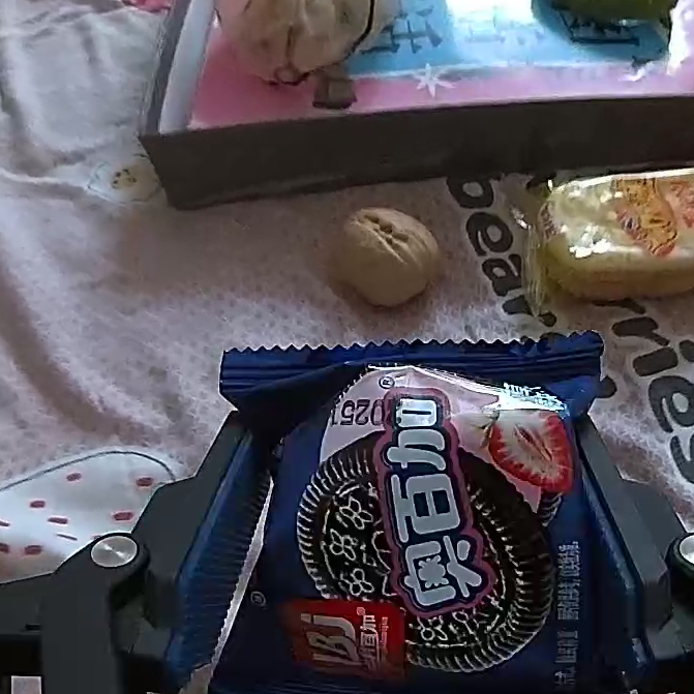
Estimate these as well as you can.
If the walnut is struck on the side facing away from the yellow snack packet @ x=643, y=231, which way does it get knocked from the camera's view, right or left? -> right
If the yellow snack packet @ x=643, y=231 and the walnut were packed into a tray keeping their left-to-right order from the photo, which end would the yellow snack packet @ x=643, y=231 go in, right or left? -> right
Would cropping away the left half of this picture keep the part of the dark shallow box @ x=478, y=153 in view? -> yes
